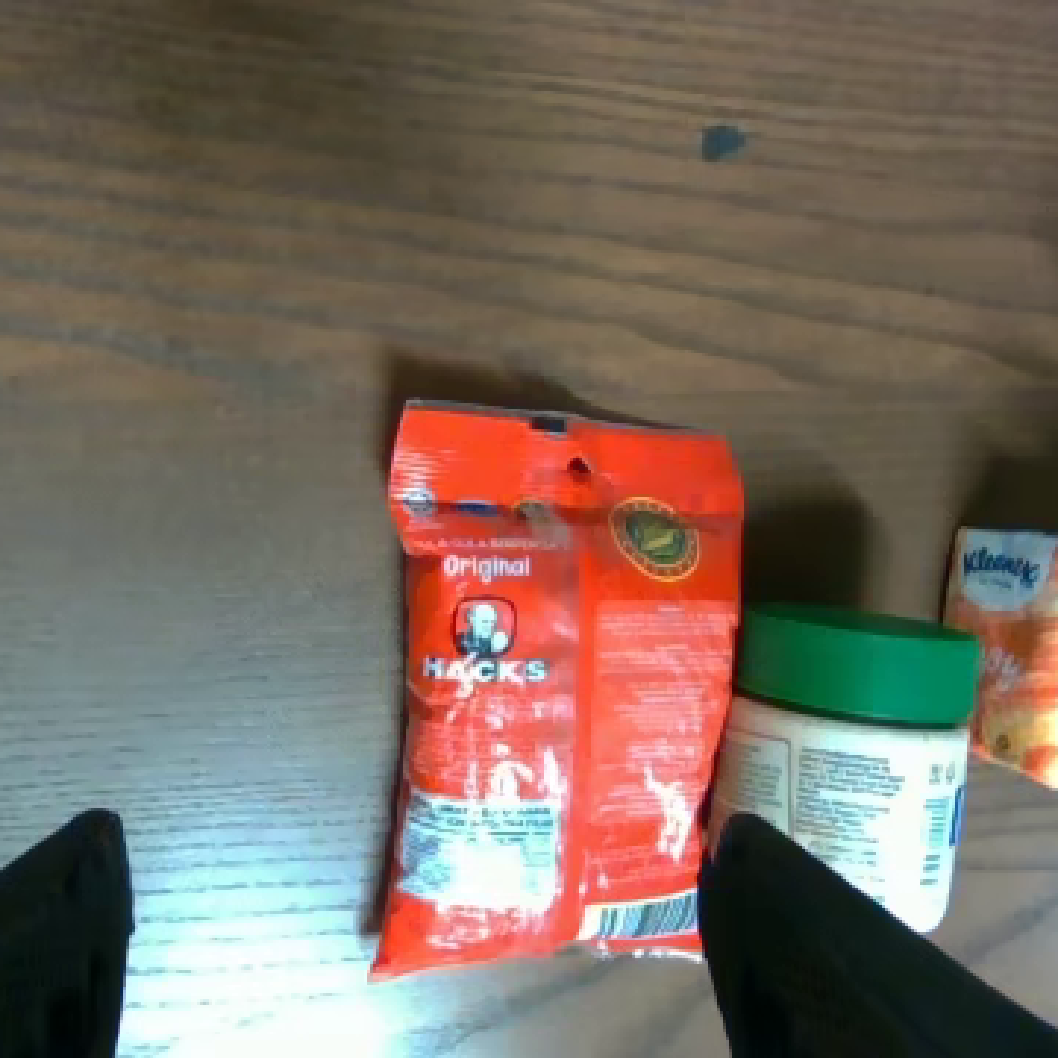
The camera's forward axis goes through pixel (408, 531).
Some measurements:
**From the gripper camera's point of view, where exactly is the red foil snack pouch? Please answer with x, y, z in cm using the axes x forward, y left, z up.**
(26.4, -4.3, 0.4)

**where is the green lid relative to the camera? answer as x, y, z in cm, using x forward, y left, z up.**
(25.5, -11.6, -3.5)

